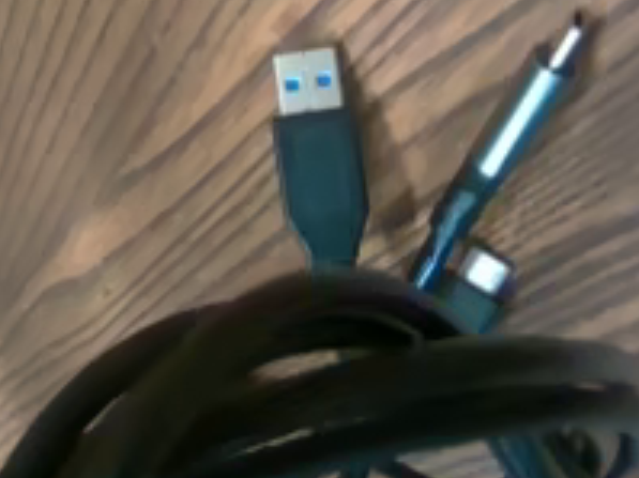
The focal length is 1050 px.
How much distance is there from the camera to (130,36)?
0.243m

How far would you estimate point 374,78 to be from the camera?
0.206 metres

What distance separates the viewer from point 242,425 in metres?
0.098

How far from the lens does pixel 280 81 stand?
0.698 ft

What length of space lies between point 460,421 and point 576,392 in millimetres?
17

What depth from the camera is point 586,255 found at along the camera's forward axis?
0.199 meters

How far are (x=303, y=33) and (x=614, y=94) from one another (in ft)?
0.196

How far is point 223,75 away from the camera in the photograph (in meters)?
0.231

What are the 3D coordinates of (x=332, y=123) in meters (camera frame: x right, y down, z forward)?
(0.002, -0.022, 0.204)

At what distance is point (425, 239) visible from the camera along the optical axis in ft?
0.703

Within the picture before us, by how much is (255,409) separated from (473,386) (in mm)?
23

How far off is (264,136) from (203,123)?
0.018 m

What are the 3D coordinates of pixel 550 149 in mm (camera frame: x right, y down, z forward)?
(37, -16, 192)

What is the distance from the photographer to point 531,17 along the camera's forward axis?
18.2 cm

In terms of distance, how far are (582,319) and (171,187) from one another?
101 millimetres

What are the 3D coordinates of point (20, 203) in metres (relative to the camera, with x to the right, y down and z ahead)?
(-0.090, -0.010, 0.310)

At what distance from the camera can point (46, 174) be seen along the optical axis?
0.293 meters
